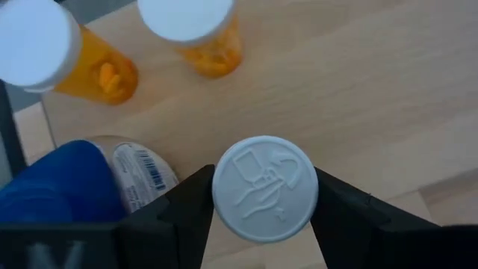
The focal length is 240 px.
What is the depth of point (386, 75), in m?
0.157
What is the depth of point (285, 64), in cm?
16.6
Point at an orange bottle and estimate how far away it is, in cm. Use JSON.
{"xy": [60, 60], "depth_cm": 11.3}
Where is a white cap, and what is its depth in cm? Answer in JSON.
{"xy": [264, 179], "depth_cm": 8.4}
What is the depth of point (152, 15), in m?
0.106
